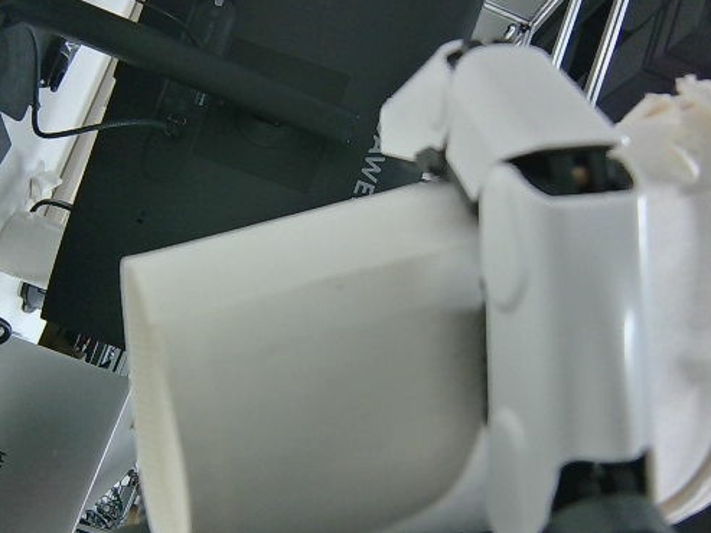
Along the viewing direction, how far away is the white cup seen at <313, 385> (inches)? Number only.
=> 3.5
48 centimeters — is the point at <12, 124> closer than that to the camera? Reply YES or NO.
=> NO
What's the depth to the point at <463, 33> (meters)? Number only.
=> 0.664
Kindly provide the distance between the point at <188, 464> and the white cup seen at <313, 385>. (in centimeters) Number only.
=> 2.0
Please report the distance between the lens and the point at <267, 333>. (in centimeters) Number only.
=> 8.9
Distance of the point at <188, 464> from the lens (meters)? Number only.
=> 0.088
